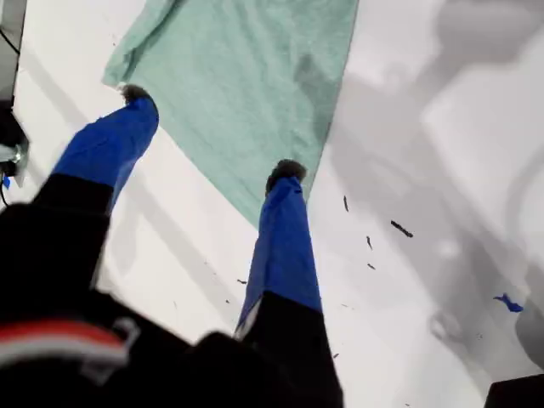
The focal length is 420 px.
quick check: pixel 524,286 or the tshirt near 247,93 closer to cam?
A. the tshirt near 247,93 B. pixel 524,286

B

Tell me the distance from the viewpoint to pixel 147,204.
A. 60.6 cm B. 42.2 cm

B

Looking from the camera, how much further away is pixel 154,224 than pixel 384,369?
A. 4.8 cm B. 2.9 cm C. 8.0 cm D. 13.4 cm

D

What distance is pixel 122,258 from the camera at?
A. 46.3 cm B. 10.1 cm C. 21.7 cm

A

